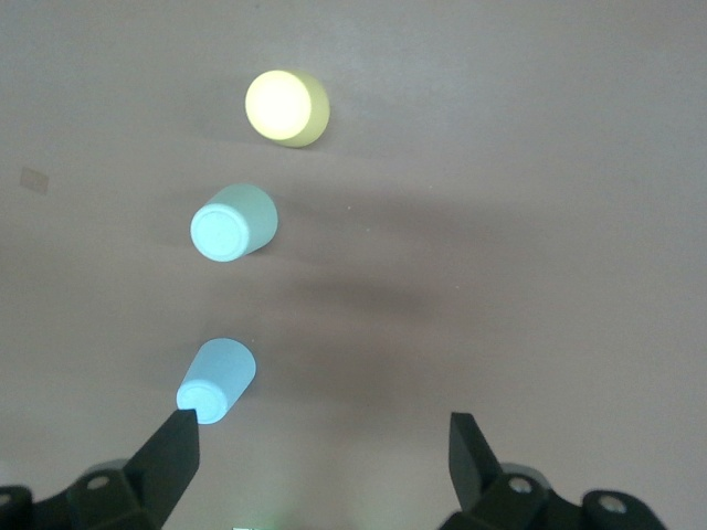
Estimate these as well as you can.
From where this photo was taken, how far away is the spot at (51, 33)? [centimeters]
42.7 centimeters.
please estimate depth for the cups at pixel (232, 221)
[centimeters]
39.5 centimeters.
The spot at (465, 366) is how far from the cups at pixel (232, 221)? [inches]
12.8 inches.
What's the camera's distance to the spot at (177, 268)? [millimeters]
501 millimeters.
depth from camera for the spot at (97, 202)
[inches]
18.9 inches.
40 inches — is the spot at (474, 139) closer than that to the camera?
Yes.
